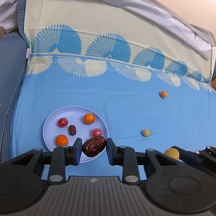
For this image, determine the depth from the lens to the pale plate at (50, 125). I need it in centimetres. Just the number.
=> 36.5
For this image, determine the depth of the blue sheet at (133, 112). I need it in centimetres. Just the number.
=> 52.5
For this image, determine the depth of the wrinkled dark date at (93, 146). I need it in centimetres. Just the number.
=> 13.5
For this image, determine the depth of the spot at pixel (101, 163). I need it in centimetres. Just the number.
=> 34.7
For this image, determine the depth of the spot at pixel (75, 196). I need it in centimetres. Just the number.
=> 4.6
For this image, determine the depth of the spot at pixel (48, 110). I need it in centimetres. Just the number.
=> 41.4
